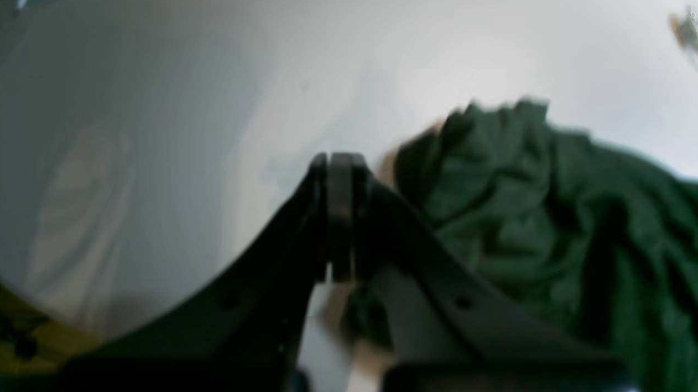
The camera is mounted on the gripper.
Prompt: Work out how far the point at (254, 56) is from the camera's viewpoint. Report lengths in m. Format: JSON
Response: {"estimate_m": 0.307}

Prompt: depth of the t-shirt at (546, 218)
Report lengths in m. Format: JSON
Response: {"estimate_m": 0.245}

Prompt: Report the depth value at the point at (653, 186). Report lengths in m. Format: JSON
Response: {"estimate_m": 0.252}

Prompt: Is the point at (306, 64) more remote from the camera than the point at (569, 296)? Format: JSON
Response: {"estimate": true}

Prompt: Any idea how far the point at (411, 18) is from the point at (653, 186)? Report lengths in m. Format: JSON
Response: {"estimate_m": 0.271}

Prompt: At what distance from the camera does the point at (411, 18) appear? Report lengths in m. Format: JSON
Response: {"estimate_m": 0.321}

